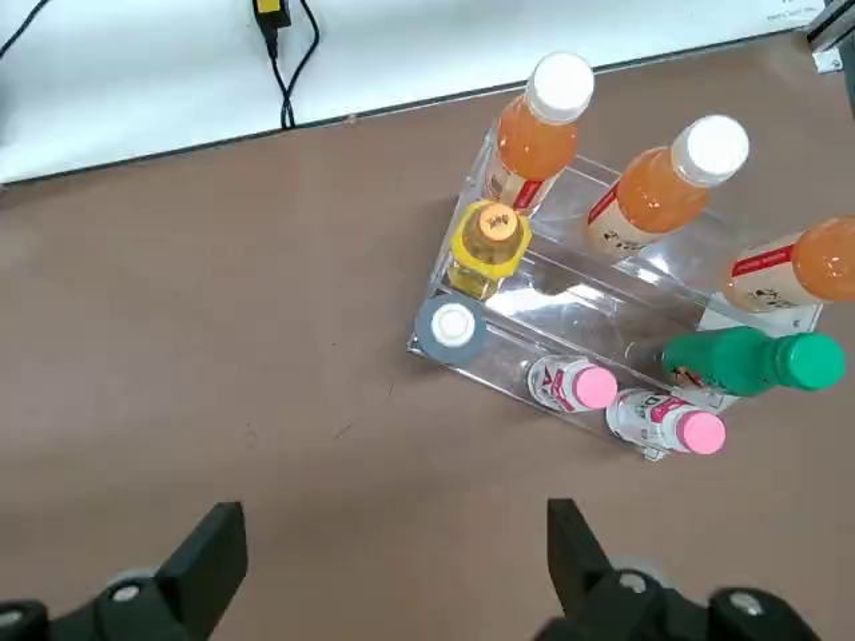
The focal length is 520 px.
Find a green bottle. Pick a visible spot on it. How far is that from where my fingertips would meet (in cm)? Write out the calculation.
Where the fingertips would meet: at (400, 503), depth: about 15.6 cm
Green bottle: at (735, 361), depth: about 45.8 cm
Ahead = object depth - fingertip depth = 45.8 - 15.6 = 30.2 cm
Right of the fingertips: about 28.1 cm
Down from the fingertips: about -2.0 cm
Distance = sqrt(ahead^2 + right^2 + down^2) = sqrt(30.2^2 + 28.1^2 + (-2.0)^2) = 41.3 cm
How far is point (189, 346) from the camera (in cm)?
69.3
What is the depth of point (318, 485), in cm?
67.6
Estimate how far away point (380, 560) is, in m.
0.667
